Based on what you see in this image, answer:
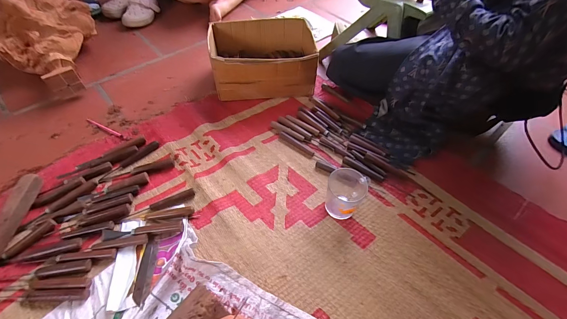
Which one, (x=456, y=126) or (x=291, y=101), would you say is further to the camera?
(x=291, y=101)

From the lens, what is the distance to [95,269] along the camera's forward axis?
571 mm

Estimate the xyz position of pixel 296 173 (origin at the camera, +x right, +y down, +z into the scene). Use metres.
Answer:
(0.036, 0.037, 0.739)

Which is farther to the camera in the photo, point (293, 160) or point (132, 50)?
point (132, 50)

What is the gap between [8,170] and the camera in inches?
28.31

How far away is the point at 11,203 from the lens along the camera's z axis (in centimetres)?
62.1

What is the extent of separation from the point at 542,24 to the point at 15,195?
1.136 m

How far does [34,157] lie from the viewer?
0.749 metres

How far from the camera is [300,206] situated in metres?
0.679

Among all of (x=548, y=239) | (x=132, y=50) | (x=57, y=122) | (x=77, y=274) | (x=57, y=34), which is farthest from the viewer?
(x=132, y=50)

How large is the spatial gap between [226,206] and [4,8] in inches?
40.11

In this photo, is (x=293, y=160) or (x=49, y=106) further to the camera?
(x=49, y=106)

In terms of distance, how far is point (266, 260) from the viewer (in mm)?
595

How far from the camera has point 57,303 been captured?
1.760ft

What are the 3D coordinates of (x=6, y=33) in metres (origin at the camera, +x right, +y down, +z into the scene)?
(-0.941, -0.430, 0.932)

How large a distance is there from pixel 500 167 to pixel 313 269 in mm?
605

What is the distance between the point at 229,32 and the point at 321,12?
598 mm

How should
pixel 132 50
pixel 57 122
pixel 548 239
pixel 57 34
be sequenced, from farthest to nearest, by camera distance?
pixel 132 50 > pixel 57 34 > pixel 57 122 > pixel 548 239

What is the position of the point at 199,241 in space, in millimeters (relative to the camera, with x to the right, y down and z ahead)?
(-188, 184, 613)

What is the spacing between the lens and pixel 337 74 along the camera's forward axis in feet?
2.759

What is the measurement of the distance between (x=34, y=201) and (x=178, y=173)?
32.7 centimetres

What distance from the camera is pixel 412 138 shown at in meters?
0.765

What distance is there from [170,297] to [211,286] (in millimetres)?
79
